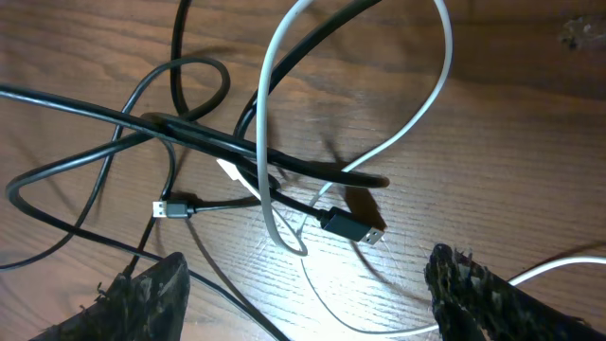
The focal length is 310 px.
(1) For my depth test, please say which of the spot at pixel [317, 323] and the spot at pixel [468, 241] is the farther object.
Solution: spot at pixel [317, 323]
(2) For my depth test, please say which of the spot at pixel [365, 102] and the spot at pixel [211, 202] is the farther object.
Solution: spot at pixel [211, 202]
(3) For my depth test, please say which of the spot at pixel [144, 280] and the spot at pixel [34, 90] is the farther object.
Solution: spot at pixel [34, 90]
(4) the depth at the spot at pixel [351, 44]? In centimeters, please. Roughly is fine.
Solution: 18
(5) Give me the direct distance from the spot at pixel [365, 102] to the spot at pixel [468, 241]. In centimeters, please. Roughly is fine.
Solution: 10
